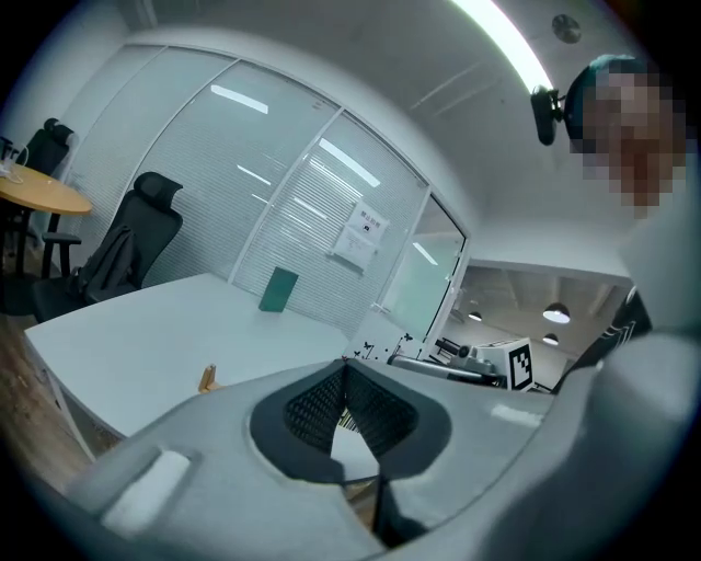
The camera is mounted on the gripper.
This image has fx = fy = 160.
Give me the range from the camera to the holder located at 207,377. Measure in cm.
24.0 centimeters

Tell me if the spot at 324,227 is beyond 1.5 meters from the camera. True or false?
false

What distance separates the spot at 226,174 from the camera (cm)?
84.9 centimeters

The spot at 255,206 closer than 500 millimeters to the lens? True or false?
false

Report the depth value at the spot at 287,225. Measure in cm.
105.8 centimeters

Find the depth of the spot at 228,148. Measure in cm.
81.5 centimeters

